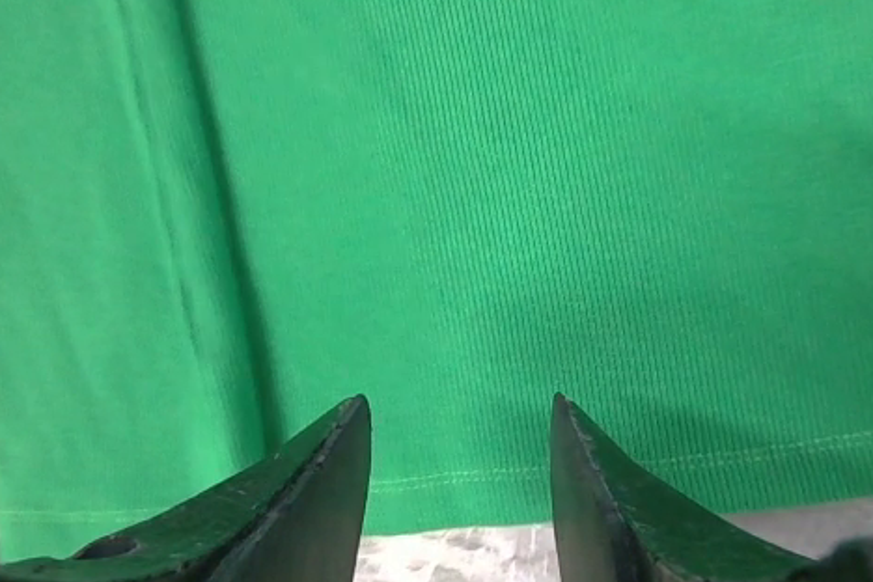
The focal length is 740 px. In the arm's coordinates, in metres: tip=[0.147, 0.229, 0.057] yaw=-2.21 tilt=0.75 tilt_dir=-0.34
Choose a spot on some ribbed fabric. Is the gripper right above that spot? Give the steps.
Ribbed fabric: at (454, 155)
Going straight down, the gripper lands at: (513, 371)
Error right in the image ≈ -0.016 m
Error up in the image ≈ 0.055 m
Image right, in the arm's axes = (cos(yaw), sin(yaw)) = (cos(-2.21), sin(-2.21)) = (-0.597, -0.803)
Image up, in the arm's axes = (-sin(yaw), cos(yaw)) = (0.803, -0.597)
Move = error right × image right + error up × image up = -0.016 × (-0.597, -0.803) + 0.055 × (0.803, -0.597) = (0.054, -0.020) m
New position = tip + move = (0.147, 0.229) + (0.054, -0.020) = (0.201, 0.209) m
Length of the move = √(0.054² + (-0.020)²) = 0.058 m
Lined up (within 0.02 m)? 0.058 ≥ 0.02, so no
